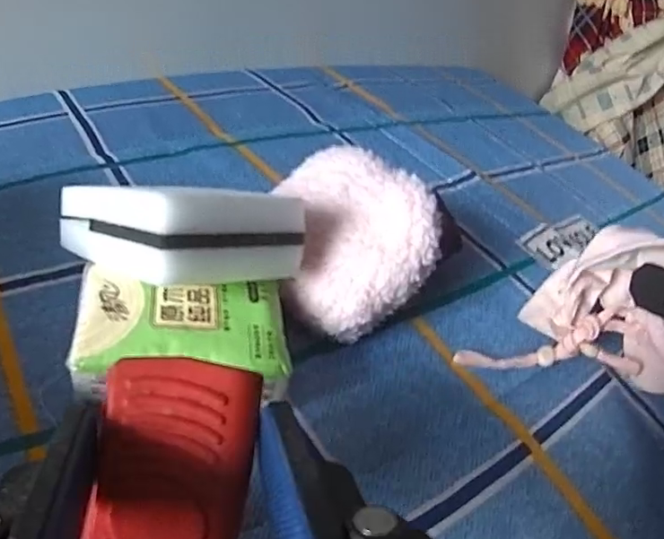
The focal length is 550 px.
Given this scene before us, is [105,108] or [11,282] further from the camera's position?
[105,108]

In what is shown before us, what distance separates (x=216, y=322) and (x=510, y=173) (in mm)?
293

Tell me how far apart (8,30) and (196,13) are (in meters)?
0.15

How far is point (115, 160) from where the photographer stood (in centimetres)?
28.5

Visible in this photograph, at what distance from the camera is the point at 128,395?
4.25 inches

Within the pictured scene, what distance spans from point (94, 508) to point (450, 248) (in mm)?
195

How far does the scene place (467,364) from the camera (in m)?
0.22

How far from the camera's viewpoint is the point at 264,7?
1.377 ft

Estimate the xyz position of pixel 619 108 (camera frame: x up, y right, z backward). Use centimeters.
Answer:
(22.1, 43.0, -69.2)

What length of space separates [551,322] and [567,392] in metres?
0.03

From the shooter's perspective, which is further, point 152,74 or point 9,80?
point 152,74

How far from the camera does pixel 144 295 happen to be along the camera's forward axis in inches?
6.76

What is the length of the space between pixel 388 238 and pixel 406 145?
198mm

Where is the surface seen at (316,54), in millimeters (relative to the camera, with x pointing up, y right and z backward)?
(197, -6, -480)

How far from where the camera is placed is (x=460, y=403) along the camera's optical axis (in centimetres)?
20.4

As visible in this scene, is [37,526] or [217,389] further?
[217,389]

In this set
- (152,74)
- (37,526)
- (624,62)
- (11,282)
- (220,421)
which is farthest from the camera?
(624,62)

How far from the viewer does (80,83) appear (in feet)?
1.18

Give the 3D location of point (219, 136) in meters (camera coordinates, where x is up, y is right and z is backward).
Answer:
(0.083, -0.068, -0.330)

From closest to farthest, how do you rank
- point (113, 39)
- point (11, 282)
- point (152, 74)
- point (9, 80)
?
1. point (11, 282)
2. point (9, 80)
3. point (113, 39)
4. point (152, 74)

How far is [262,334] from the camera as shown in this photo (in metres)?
0.17

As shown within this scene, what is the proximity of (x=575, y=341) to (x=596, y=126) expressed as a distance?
0.61 meters

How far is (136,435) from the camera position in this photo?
0.10 meters
